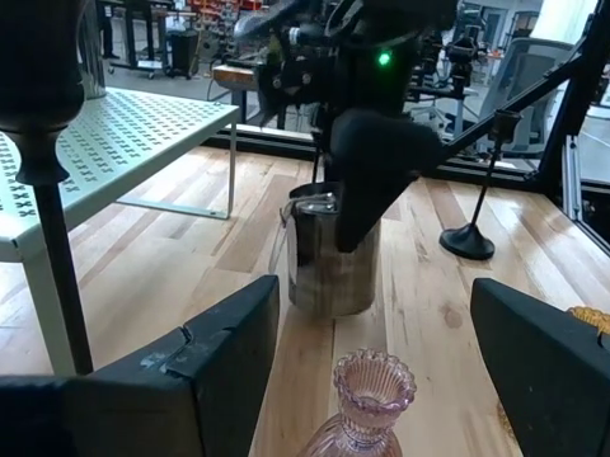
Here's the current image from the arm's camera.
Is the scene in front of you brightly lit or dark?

Brightly lit

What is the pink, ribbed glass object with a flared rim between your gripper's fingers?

A glass vase or candle holder

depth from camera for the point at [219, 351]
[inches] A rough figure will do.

3 inches.

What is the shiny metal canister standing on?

The wooden tabletop

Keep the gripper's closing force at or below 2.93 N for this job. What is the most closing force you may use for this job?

2.93 N

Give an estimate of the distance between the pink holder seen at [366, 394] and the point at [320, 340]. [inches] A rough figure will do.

6 inches.

